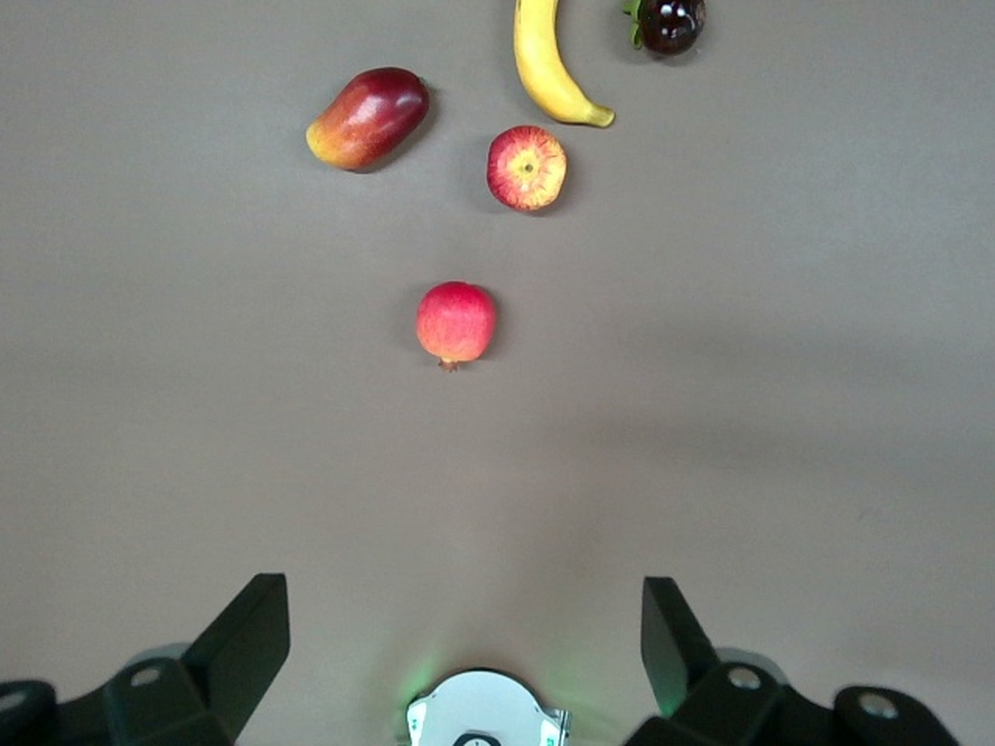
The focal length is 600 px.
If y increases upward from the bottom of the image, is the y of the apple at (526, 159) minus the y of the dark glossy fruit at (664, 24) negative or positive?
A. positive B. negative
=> B
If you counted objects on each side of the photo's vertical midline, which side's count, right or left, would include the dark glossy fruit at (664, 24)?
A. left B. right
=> B
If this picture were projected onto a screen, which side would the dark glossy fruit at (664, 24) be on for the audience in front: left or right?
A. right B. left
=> A
